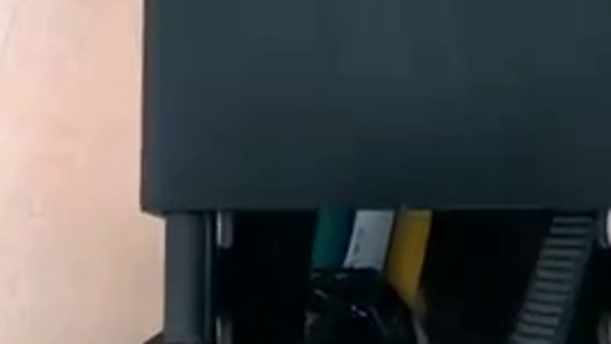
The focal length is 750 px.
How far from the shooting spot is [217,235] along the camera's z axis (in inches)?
2.80

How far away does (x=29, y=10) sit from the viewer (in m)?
0.123

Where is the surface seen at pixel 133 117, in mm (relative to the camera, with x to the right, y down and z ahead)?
(-26, -8, 119)

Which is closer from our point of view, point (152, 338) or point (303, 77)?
point (303, 77)

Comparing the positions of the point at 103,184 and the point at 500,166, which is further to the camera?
the point at 103,184

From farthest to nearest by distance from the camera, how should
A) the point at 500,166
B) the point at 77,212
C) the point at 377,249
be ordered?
the point at 77,212, the point at 377,249, the point at 500,166

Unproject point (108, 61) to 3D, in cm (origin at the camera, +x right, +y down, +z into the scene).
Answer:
(-3.0, -1.7, 12.0)

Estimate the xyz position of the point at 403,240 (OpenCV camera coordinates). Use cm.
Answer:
(1.1, 0.8, 8.6)

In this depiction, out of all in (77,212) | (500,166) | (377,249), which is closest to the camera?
(500,166)

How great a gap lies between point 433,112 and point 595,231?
21 mm

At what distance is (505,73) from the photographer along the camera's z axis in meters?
0.066

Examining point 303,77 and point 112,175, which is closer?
point 303,77

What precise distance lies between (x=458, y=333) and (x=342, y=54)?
0.045m

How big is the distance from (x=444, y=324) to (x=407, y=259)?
0.052ft

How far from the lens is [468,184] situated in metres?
0.065

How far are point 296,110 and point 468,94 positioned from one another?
0.050 ft

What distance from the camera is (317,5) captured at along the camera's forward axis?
0.224 ft

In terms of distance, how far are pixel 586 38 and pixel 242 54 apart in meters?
0.030

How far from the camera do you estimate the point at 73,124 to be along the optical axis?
119 mm

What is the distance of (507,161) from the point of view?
65 millimetres

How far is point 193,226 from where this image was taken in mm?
69

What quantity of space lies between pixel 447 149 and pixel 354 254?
0.077 ft

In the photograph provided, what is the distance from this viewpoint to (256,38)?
0.223ft
